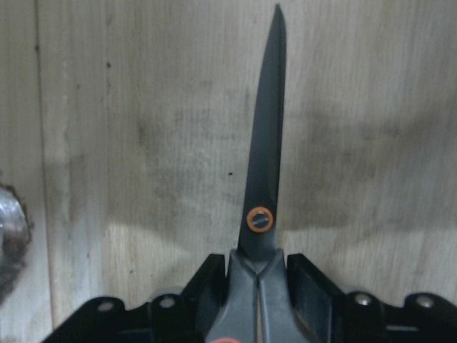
The longest visible dimension of the blade is 4.0 in.
For the blade, the width is 0.5 in.
The blade appears at a camera distance of 5.4 in.
